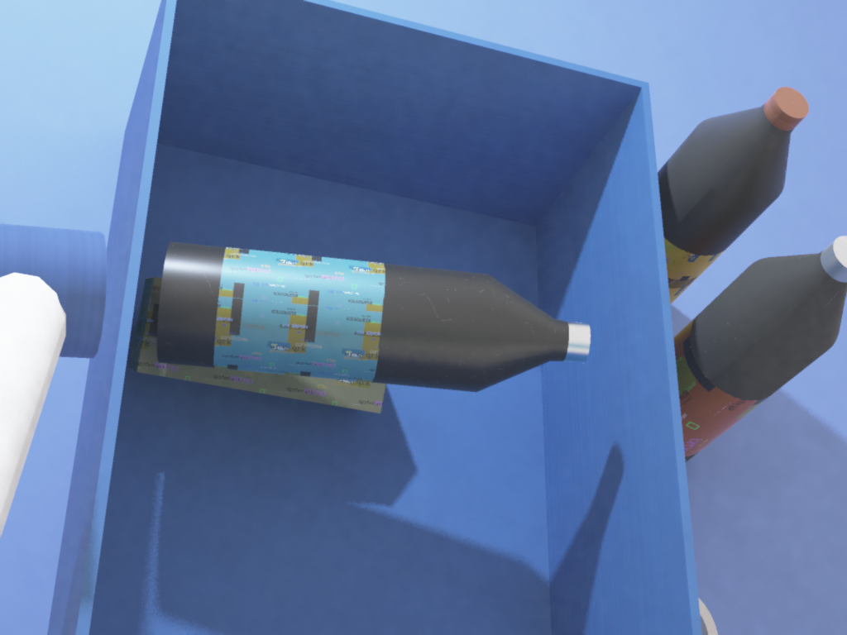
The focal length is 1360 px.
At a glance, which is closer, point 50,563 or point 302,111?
point 50,563

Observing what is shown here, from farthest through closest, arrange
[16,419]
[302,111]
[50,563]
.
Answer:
[302,111]
[50,563]
[16,419]

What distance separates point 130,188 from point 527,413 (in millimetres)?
407

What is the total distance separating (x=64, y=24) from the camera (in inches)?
48.63

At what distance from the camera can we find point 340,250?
1215 mm

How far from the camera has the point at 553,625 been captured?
1103 mm

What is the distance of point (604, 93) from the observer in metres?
1.139

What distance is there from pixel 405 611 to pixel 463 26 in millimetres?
633

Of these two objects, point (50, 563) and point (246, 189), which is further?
point (246, 189)

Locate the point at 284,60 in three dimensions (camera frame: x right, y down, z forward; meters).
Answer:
(-0.113, -0.209, 1.109)

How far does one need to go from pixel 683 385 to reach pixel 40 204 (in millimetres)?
553

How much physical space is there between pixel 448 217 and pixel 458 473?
0.260 meters

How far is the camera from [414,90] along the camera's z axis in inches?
44.83

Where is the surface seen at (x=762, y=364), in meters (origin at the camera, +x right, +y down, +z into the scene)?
(0.260, 0.036, 1.048)

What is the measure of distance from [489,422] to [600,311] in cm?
14.1

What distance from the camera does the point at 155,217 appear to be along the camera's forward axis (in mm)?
1166

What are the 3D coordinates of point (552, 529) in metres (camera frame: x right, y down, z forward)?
(0.108, 0.177, 1.141)

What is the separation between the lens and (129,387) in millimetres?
1081

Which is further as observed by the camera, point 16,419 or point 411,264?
point 411,264

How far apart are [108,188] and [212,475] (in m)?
0.274

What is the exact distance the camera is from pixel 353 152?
1212 millimetres

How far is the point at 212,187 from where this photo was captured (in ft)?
3.940

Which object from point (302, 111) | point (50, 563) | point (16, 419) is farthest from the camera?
point (302, 111)
